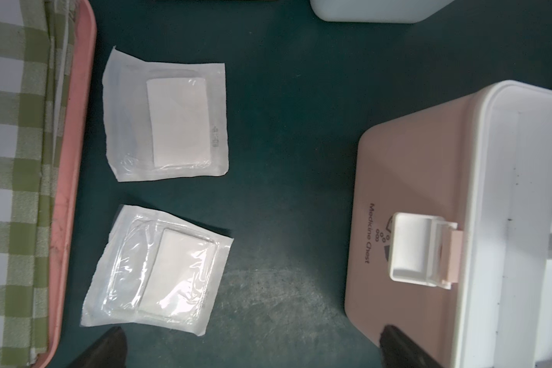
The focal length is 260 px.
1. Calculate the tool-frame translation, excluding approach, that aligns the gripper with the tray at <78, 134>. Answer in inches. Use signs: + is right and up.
(-5.6, 1.4)
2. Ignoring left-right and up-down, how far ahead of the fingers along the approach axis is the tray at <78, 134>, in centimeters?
15.0
